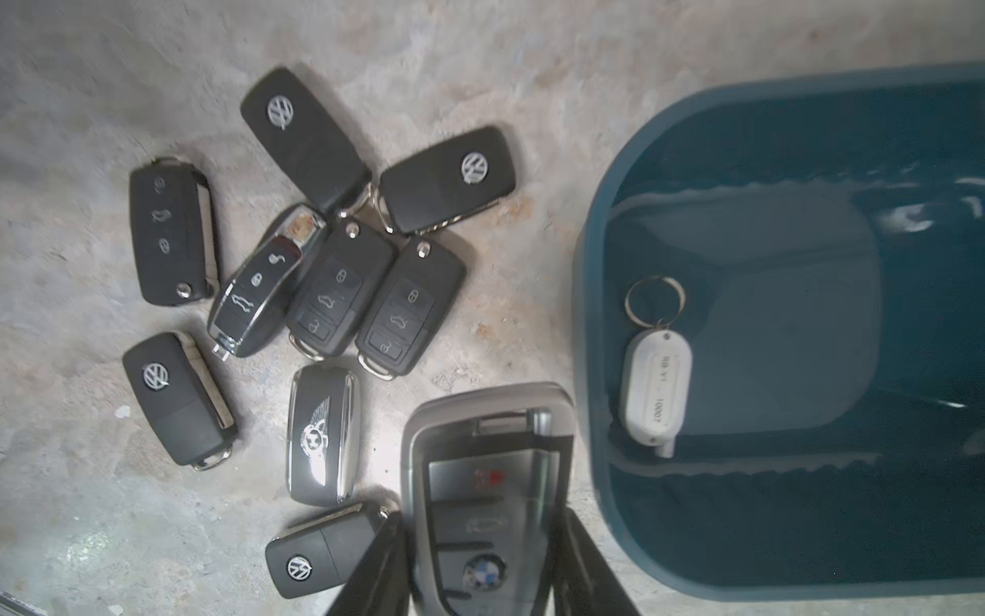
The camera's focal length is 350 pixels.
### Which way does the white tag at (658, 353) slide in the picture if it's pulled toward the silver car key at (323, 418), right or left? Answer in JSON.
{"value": "left"}

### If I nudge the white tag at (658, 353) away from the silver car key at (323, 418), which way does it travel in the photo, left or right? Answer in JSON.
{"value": "right"}

